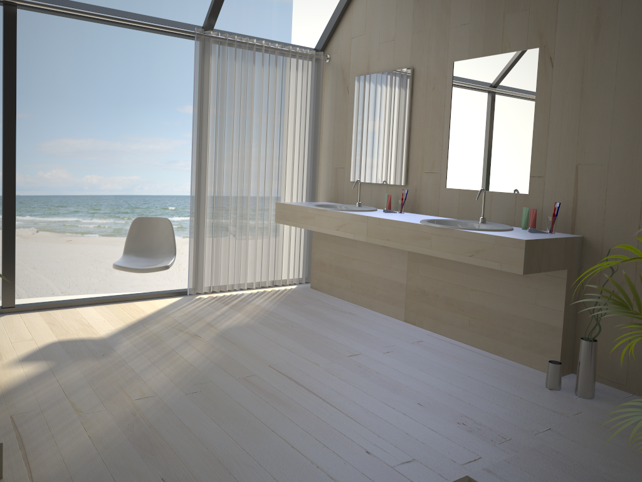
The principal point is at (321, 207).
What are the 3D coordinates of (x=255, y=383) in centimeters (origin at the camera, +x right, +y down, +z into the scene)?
(-33, 87, 277)

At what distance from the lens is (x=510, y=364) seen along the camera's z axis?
10.5 feet

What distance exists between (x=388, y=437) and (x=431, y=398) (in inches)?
19.1

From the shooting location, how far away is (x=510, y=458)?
2142mm

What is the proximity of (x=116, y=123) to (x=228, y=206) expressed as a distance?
10.3 metres

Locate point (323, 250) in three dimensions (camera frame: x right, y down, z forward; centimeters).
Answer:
(2, 37, 481)

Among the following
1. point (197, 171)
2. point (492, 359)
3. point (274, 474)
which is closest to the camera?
point (274, 474)

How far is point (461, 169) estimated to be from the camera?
3753 millimetres

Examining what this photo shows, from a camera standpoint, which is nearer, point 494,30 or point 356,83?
point 494,30

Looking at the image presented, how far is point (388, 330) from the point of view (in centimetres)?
378

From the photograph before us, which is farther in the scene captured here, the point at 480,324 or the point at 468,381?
the point at 480,324

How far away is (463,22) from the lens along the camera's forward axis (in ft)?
12.2

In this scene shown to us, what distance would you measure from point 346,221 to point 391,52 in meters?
1.41

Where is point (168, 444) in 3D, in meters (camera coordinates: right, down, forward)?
(-0.59, 0.91, 2.13)

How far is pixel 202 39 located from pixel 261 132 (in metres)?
0.86

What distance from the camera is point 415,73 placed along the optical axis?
409 cm

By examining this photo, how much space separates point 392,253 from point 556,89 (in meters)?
1.60

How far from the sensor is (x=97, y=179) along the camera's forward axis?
13.6m

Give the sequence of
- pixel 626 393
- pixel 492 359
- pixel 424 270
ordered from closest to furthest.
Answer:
pixel 626 393, pixel 492 359, pixel 424 270

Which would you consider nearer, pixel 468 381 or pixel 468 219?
pixel 468 381

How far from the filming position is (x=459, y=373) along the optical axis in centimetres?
303

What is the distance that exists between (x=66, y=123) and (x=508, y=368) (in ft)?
41.5

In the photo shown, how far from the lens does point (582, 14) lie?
305 centimetres
